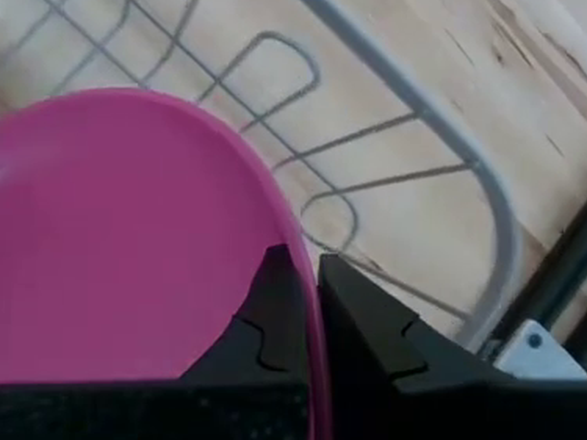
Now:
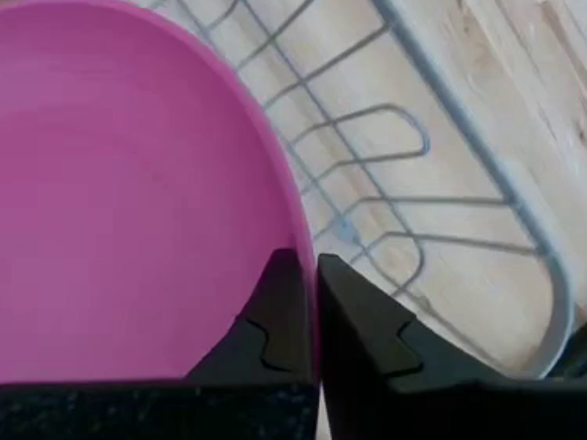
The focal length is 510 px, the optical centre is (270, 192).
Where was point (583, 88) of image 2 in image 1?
[489, 8]
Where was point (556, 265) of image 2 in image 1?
[501, 200]
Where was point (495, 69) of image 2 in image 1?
[393, 1]
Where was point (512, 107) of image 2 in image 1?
[420, 38]
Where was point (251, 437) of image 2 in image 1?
on the gripper
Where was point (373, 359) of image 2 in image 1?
on the gripper
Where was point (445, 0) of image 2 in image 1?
out of view
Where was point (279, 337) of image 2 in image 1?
on the gripper
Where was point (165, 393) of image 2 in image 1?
on the gripper
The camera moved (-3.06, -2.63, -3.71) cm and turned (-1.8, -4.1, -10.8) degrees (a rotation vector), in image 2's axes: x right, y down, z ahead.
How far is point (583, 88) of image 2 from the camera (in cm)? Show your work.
In image 1: (489, 8)
Lens distortion: small
Without the rotation = (489, 8) rotated by (1.8, 4.1, 10.8) degrees = (570, 33)
Parallax in y = 33 − 88 = -55 px
Pixels from centre = 33 − 192 = -159 px
Depth = (focal length × move down − pixels from centre × move ahead) ÷ parallax = (510 × (-2.63) − (-159) × (-3.71)) ÷ (-55) = (-1341.3 − 589.89) ÷ (-55) = -1931.19 ÷ (-55) = 35.1 cm
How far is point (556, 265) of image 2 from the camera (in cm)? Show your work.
In image 1: (501, 200)
Lens distortion: small
Without the rotation = (501, 200) rotated by (1.8, 4.1, 10.8) degrees = (542, 232)
Parallax in y = 232 − 265 = -33 px
Pixels from centre = 232 − 192 = 40 px
Depth = (focal length × move down − pixels from centre × move ahead) ÷ parallax = (510 × (-2.63) − 40 × (-3.71)) ÷ (-33) = (-1341.3 − (-148.4)) ÷ (-33) = -1192.9 ÷ (-33) = 36.1 cm
